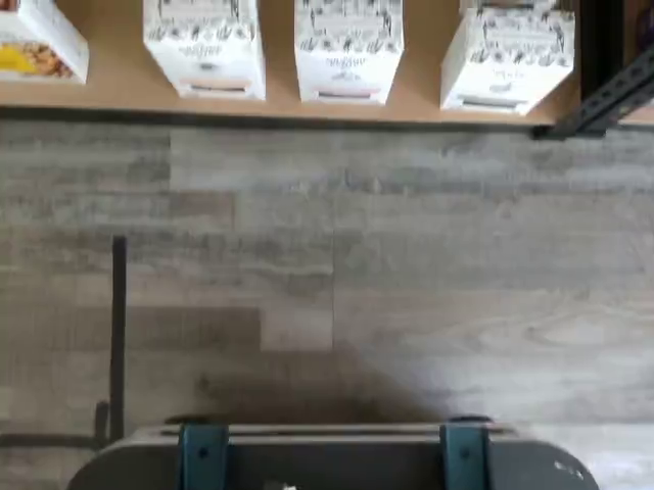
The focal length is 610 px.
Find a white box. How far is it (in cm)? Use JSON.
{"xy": [348, 40], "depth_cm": 69.0}
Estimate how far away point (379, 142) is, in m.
0.941
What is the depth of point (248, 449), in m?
0.569
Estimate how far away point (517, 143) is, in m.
0.945
